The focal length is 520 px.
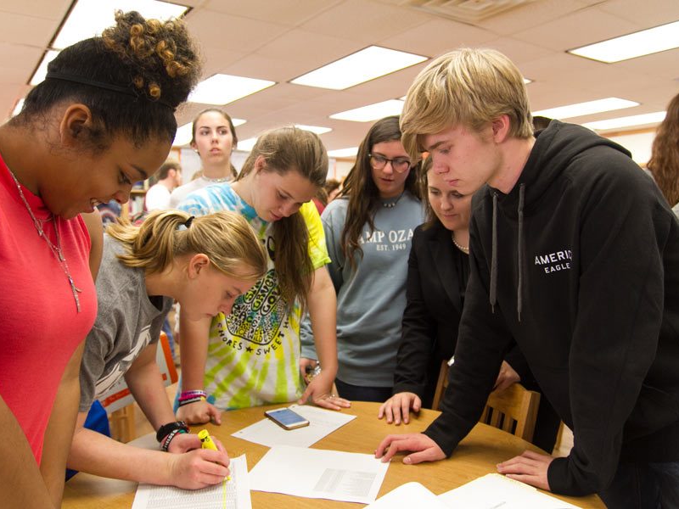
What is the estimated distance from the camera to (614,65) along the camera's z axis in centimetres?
495

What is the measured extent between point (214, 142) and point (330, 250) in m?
1.37

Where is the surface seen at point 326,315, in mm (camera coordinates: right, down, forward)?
(-45, 206, 1779)

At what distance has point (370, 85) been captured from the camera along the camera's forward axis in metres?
5.59

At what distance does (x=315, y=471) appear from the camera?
1.18 m

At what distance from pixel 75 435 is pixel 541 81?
557 centimetres

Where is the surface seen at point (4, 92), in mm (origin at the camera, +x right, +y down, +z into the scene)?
(-3665, -1770, 5718)

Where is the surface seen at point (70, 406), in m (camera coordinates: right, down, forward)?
(-0.51, 0.29, 0.99)

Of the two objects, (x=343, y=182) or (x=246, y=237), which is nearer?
(x=246, y=237)

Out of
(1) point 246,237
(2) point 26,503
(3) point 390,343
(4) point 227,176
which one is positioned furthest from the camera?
(4) point 227,176

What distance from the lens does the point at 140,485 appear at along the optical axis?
1.12 metres

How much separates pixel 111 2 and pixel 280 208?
8.98 feet

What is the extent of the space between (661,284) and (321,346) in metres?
1.08

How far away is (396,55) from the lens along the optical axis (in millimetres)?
4607

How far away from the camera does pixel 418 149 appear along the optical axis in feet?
3.81

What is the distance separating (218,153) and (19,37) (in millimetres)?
2251

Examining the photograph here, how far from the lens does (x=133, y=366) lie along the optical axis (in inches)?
56.8

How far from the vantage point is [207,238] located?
130 centimetres

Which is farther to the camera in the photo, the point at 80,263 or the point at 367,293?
the point at 367,293

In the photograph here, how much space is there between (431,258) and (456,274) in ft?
0.33

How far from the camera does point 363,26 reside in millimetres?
3878

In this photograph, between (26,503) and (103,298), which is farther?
(103,298)

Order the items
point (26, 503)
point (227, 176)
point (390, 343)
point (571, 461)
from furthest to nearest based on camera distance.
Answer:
point (227, 176)
point (390, 343)
point (571, 461)
point (26, 503)
